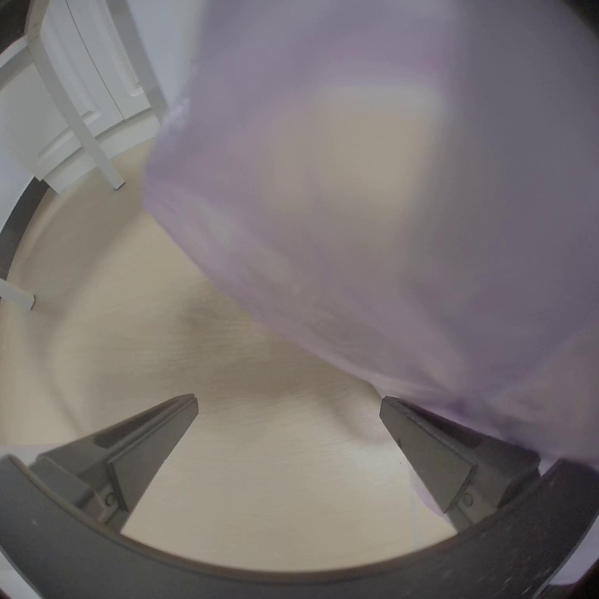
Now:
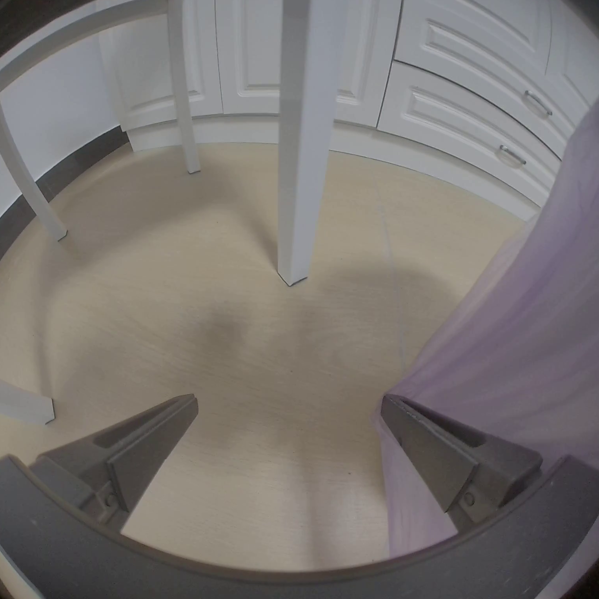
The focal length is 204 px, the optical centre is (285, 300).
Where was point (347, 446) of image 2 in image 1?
[335, 365]
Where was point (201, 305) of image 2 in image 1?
[171, 300]
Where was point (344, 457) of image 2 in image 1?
[336, 375]
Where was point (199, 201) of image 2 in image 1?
[134, 211]
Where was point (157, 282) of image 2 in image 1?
[129, 299]
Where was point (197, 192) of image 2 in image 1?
[130, 204]
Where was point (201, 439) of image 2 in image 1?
[215, 407]
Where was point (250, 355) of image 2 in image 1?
[226, 323]
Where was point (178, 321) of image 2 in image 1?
[159, 322]
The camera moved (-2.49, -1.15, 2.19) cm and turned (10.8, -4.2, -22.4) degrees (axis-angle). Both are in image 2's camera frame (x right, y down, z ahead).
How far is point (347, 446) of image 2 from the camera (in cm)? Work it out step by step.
Same point in image 1: (335, 365)
Lens distortion: too large to triangulate
Depth ≈ 14.0 cm
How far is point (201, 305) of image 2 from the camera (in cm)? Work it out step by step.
Same point in image 1: (171, 300)
Lens distortion: too large to triangulate
Depth ≈ 20.5 cm
